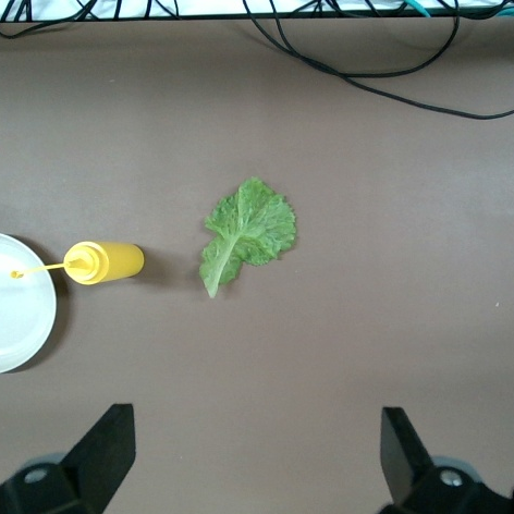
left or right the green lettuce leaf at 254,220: left
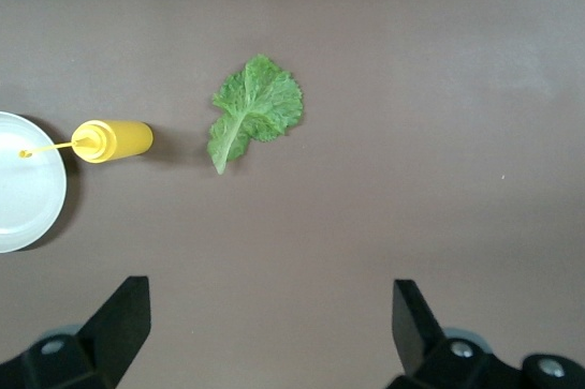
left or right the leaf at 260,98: left
